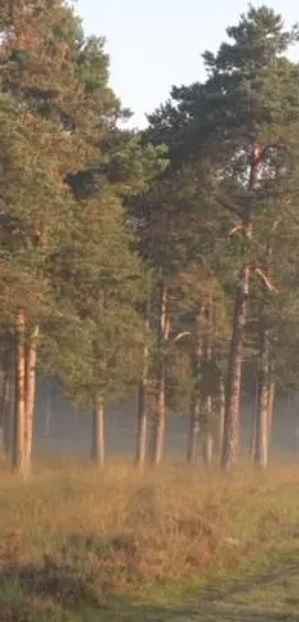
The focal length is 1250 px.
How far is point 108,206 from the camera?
36139 mm

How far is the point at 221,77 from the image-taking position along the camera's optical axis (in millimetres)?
39709

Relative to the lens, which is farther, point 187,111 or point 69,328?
point 187,111

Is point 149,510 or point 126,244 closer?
point 149,510

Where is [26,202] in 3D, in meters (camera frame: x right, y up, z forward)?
(-2.66, 2.35, 27.06)

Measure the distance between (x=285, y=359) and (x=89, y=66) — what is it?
64.7 ft

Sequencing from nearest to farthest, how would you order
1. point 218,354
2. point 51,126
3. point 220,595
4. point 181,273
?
point 220,595, point 51,126, point 181,273, point 218,354

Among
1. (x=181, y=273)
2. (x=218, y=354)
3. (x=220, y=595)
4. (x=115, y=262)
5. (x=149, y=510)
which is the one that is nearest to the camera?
(x=220, y=595)

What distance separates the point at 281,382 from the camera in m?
56.0

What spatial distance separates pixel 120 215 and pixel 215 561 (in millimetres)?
17766

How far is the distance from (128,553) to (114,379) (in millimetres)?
22379

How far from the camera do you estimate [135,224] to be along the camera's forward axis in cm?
4466

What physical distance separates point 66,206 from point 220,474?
11.0 meters

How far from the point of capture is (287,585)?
19268 mm

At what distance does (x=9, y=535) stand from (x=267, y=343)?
32.8 metres

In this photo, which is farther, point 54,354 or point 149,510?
point 54,354

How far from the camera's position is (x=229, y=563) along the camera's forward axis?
852 inches

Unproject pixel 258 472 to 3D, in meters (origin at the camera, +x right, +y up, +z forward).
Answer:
(3.39, -5.03, 38.80)

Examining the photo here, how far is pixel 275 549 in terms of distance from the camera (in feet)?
79.6

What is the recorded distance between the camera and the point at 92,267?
3425 centimetres

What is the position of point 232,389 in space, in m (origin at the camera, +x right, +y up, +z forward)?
(2.78, -2.64, 41.76)

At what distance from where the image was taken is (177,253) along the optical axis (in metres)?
42.8

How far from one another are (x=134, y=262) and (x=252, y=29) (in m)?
8.72
